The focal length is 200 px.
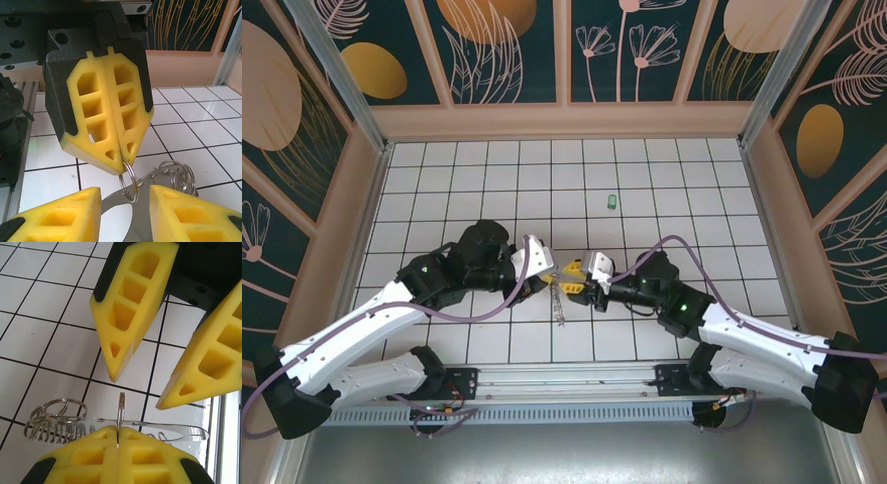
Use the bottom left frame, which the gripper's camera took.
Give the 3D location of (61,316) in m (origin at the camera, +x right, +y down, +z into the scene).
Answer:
(-0.121, -0.094, 0.400)

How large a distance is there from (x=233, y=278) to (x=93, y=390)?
0.877ft

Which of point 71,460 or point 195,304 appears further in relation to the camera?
point 195,304

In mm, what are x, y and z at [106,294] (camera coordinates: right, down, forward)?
(-7, -30, 86)

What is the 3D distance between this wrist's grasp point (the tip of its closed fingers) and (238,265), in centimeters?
10.0

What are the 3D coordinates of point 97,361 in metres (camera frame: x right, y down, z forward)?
(-0.043, -0.002, 0.355)

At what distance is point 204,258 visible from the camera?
103mm

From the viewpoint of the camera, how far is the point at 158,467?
6.0cm

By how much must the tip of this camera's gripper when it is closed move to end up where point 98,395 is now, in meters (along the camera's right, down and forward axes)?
(-0.036, 0.020, 0.234)

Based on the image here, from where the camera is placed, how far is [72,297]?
42.1 cm

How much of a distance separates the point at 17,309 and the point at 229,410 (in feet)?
1.451

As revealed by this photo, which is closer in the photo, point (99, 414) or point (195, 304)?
point (195, 304)

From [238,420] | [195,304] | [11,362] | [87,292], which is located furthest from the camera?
[87,292]

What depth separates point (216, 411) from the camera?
313mm

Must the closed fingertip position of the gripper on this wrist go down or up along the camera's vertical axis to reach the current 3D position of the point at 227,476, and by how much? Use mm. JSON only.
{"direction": "down", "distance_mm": 121}

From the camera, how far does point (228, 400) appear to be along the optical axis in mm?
320

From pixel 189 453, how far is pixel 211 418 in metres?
0.063

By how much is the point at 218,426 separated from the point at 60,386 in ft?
0.847

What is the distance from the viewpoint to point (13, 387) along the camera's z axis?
337mm

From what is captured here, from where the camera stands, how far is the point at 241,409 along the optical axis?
0.314m

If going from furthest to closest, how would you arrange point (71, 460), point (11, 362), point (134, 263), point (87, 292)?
point (87, 292)
point (11, 362)
point (134, 263)
point (71, 460)

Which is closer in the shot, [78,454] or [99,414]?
[78,454]

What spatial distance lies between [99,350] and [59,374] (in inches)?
3.28

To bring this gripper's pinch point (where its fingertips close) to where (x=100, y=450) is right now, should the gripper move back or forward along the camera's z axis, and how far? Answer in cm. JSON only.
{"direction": "back", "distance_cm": 2.3}

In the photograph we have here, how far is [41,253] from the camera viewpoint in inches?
19.12

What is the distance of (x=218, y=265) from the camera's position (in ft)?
0.336
